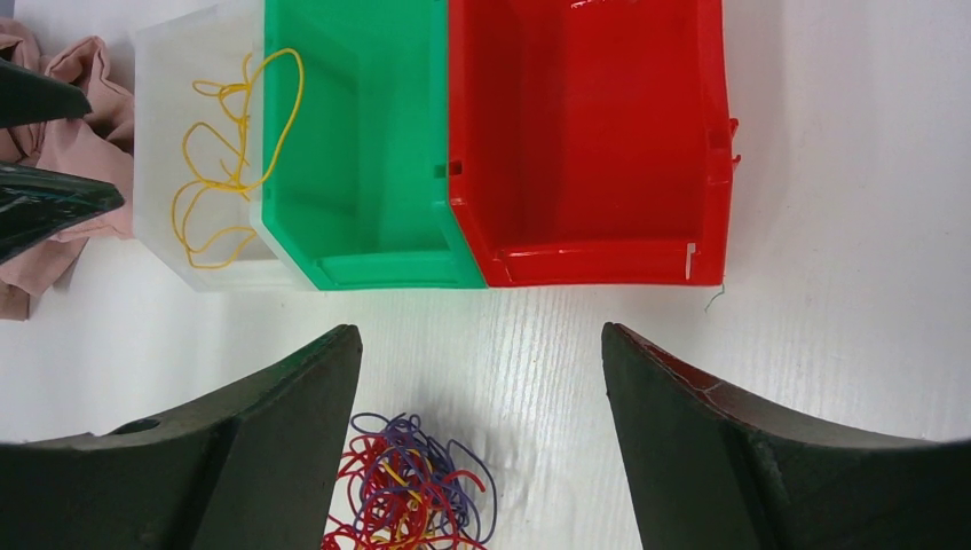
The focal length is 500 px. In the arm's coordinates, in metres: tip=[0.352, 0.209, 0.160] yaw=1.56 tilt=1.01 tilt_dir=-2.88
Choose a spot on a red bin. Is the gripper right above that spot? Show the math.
Red bin: at (591, 126)
Going straight down, the gripper lands at: (585, 320)
Gap right in the image ≈ 0.007 m
Gap up in the image ≈ 0.113 m
Image right, in the arm's axes = (cos(yaw), sin(yaw)) = (cos(1.56), sin(1.56)) = (0.011, 1.000)
Image up, in the arm's axes = (-sin(yaw), cos(yaw)) = (-1.000, 0.011)
Move = gap right × image right + gap up × image up = 0.007 × (0.011, 1.000) + 0.113 × (-1.000, 0.011) = (-0.113, 0.008) m
Target = tip + move = (0.352, 0.209) + (-0.113, 0.008) = (0.239, 0.217) m
Length of the move = √((-0.113)² + 0.008²) = 0.113 m
Lined up (within 0.02 m)? 0.113 ≥ 0.02, so no
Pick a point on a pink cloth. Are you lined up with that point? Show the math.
Pink cloth: at (83, 148)
Going straight down, the gripper lands at: (585, 320)
Gap right in the image ≈ -0.405 m
Gap up in the image ≈ 0.142 m
Image right, in the arm's axes = (cos(yaw), sin(yaw)) = (cos(1.56), sin(1.56)) = (0.011, 1.000)
Image up, in the arm's axes = (-sin(yaw), cos(yaw)) = (-1.000, 0.011)
Move = gap right × image right + gap up × image up = -0.405 × (0.011, 1.000) + 0.142 × (-1.000, 0.011) = (-0.146, -0.403) m
Target = tip + move = (0.352, 0.209) + (-0.146, -0.403) = (0.206, -0.194) m
Length of the move = √((-0.146)² + (-0.403)²) = 0.429 m
Lined up (within 0.02 m)? 0.429 ≥ 0.02, so no
